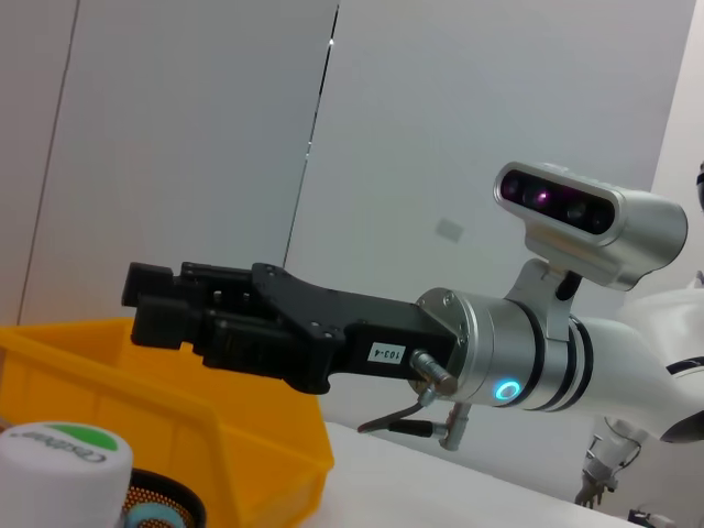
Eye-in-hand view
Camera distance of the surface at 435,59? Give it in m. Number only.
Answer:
0.793
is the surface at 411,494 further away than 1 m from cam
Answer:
nope
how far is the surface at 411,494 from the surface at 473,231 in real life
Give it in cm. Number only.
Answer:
30.5
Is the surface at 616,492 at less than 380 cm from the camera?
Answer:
yep
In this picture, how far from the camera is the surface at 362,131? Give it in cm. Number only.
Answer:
82.0
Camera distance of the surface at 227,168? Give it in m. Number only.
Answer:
0.690
